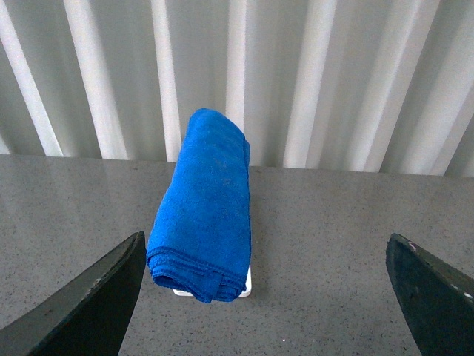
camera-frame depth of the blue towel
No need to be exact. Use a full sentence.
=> The blue towel sits 28 cm from the camera.
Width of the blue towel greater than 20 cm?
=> no
